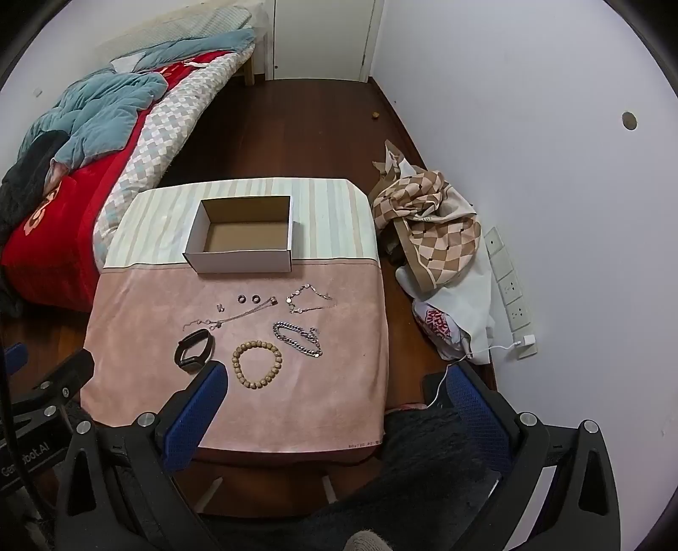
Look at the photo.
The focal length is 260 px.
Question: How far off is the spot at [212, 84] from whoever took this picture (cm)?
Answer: Looks like 84.4 centimeters.

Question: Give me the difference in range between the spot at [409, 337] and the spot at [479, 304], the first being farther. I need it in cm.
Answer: The gap is 14.1 centimeters.

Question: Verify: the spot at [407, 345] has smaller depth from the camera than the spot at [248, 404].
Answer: nope

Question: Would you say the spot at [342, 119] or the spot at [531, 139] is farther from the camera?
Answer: Looks like the spot at [342, 119].

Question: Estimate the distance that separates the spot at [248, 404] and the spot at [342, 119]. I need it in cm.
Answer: Approximately 171.5 centimeters.

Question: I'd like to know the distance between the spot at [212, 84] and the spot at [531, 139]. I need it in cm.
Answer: 131.1 centimeters

